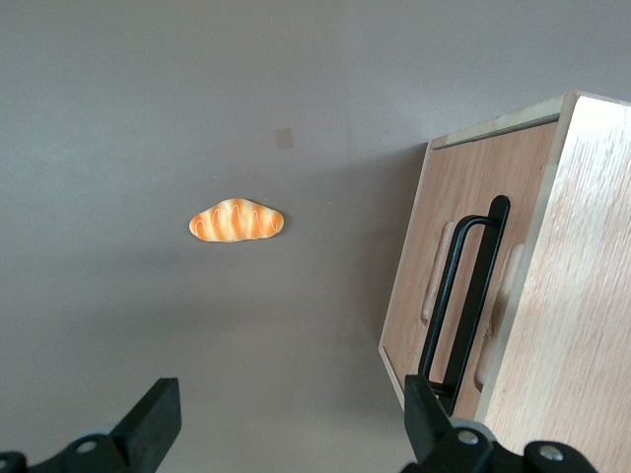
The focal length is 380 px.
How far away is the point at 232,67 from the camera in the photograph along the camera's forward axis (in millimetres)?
552

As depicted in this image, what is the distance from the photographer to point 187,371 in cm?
62.1

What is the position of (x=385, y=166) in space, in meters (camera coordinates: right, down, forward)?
(0.102, -0.115, 0.576)

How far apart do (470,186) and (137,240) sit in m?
0.480

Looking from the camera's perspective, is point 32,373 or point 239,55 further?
point 32,373

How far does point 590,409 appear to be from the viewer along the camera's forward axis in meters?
0.287

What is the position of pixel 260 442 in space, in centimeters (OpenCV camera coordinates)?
(-9.7, 34.0, 64.3)

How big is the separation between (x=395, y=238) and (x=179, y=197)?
0.336 meters

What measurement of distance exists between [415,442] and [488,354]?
20.1cm

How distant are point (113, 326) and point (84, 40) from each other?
1.402 ft

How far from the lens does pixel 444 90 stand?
1.846 ft

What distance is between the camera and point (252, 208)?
0.554 m

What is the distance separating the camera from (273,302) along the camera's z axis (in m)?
0.605

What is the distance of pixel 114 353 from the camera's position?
614 millimetres

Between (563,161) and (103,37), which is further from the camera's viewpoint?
(103,37)

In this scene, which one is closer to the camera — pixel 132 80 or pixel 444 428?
pixel 444 428

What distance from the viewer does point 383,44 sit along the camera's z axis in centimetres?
55.1

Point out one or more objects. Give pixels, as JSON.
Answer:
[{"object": "shallow light-wood top drawer", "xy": [463, 267]}]
